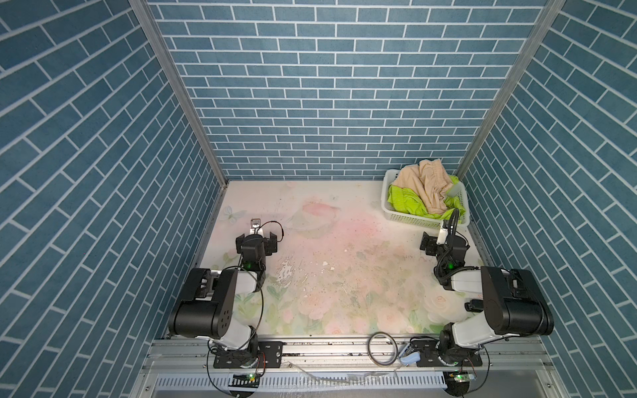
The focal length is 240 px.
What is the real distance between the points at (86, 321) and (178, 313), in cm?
31.4
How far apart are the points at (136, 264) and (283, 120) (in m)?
0.72
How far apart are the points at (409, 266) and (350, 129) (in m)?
0.62
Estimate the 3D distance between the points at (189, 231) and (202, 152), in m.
0.36
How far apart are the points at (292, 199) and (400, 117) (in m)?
0.60
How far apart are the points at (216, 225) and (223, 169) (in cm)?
31.4
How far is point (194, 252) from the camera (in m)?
1.04
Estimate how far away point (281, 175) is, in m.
1.27
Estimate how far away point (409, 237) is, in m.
1.03
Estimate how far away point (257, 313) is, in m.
0.84
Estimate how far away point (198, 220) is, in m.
1.07
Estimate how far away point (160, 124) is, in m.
0.82
